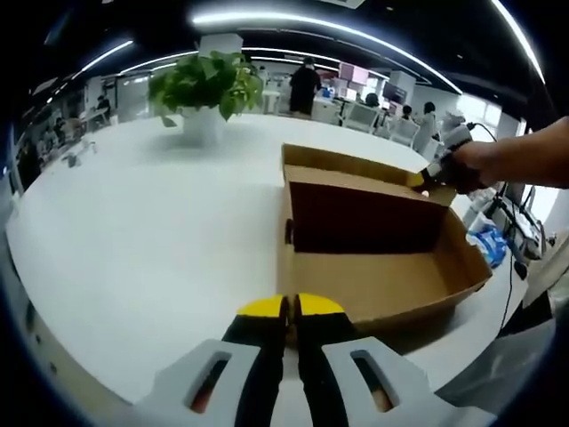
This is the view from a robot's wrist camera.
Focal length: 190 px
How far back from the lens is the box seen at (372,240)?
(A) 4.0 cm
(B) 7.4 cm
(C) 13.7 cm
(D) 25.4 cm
(D) 25.4 cm
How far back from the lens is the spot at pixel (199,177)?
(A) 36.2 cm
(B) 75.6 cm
(A) 36.2 cm
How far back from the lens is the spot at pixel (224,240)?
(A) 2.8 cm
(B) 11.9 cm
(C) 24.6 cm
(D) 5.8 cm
(C) 24.6 cm
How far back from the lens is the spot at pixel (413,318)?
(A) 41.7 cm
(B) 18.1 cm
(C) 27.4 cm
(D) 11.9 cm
(D) 11.9 cm
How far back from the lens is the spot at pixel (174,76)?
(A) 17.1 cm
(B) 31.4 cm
(B) 31.4 cm
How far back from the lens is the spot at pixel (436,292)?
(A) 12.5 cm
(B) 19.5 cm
(B) 19.5 cm
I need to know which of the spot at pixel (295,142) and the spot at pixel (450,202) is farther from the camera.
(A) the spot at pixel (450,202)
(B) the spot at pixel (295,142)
(B) the spot at pixel (295,142)
